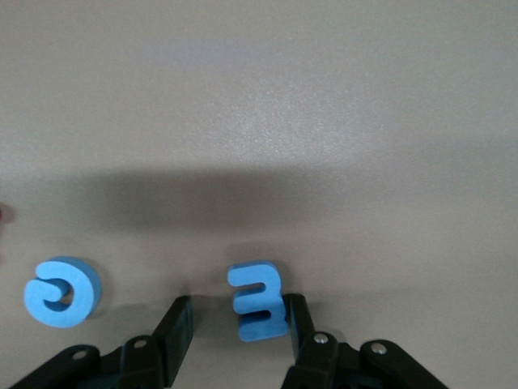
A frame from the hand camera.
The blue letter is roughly 0.9 inches across.
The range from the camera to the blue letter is 5.7 inches.
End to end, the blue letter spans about 1.5 inches.
